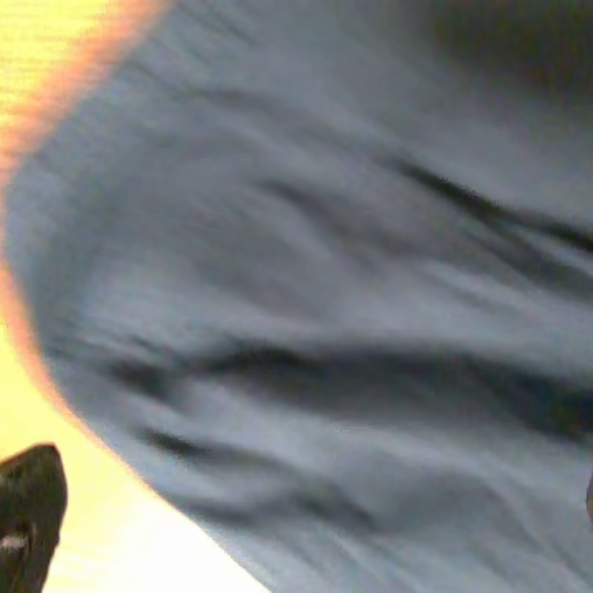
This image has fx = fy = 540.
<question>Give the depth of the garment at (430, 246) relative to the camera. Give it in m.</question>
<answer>0.243 metres from the camera.</answer>
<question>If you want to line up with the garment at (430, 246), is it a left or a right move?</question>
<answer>Should be right.</answer>
